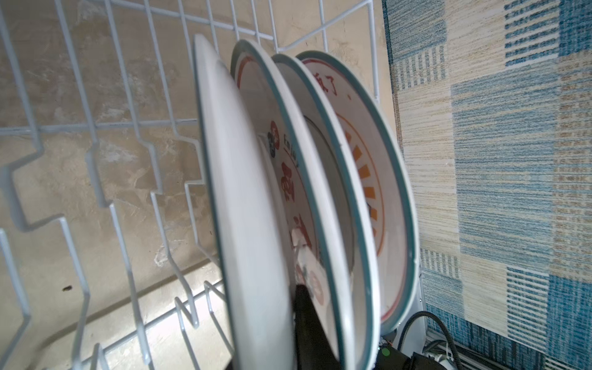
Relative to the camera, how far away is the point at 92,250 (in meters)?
0.16

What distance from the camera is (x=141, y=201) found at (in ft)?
0.59

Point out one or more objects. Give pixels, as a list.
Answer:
- end plate (244, 198)

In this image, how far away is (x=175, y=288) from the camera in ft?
0.65

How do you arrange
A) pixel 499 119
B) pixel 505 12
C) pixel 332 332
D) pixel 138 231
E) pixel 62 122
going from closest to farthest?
pixel 332 332
pixel 62 122
pixel 138 231
pixel 505 12
pixel 499 119

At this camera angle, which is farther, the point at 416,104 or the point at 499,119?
the point at 416,104

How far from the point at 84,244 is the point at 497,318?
2.771 feet

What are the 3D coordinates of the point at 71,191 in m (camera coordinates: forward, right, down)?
(0.152, -0.156, 0.009)

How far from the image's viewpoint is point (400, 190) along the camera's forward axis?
0.10 m

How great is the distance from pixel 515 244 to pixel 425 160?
247 millimetres

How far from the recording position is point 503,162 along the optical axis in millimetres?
431

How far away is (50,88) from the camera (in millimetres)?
144

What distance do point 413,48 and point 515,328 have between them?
2.246ft

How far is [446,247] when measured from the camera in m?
0.57

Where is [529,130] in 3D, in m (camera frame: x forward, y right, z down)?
(0.391, 0.465, -0.085)

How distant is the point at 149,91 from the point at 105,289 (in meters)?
0.16

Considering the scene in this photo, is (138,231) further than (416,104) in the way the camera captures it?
No

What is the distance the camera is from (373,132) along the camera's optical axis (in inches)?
4.06
